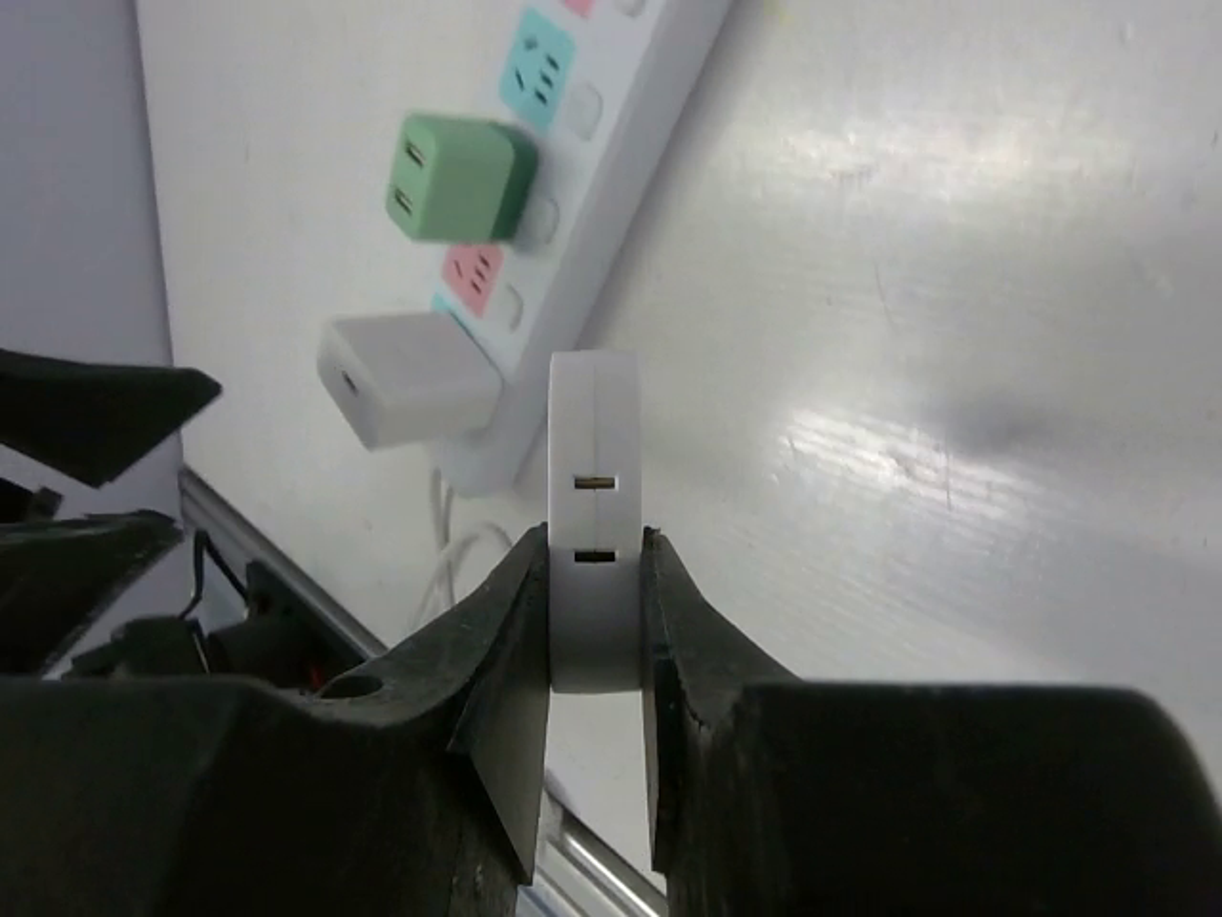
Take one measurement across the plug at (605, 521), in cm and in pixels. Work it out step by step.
True span ≈ 1.6 cm
Edge pixels: (549, 522), (643, 521)
Apparent span = √((643 − 549)² + (522 − 521)²) = 94 px
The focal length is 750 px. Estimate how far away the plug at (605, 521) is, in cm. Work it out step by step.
Depth = focal length × true span / apparent span = 750 × 1.6 / 94 = 12.8 cm
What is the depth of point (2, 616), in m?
0.225
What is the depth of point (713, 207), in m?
0.266
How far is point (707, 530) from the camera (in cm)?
29.5
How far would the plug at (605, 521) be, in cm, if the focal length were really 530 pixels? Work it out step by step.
Depth = focal length × true span / apparent span = 530 × 1.6 / 94 = 9.0 cm
